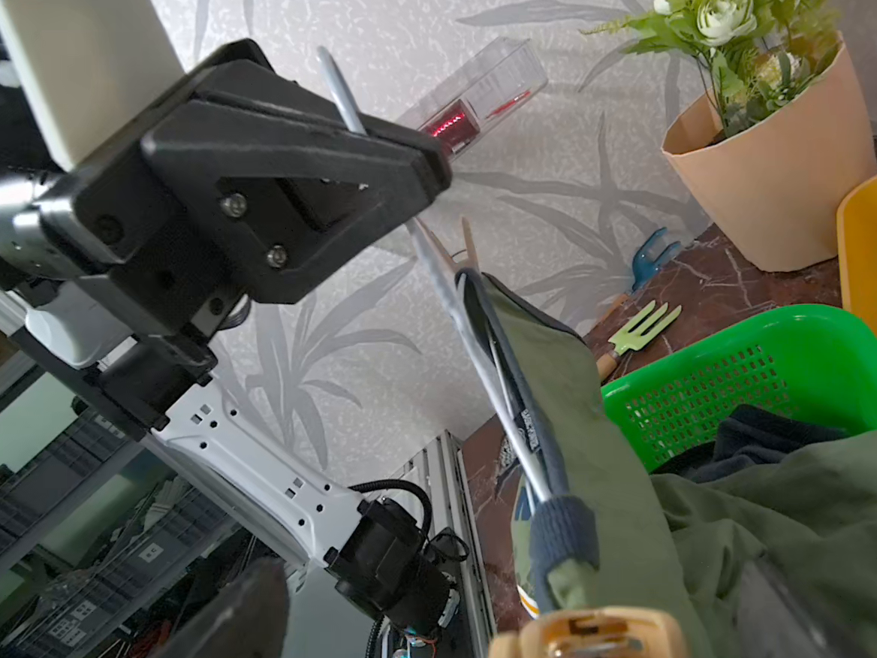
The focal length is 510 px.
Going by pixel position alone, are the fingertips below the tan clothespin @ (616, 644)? no
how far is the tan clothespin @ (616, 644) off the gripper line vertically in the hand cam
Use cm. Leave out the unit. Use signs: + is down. +1.7
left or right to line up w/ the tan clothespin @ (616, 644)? right
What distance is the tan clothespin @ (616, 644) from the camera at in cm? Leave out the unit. 10.2
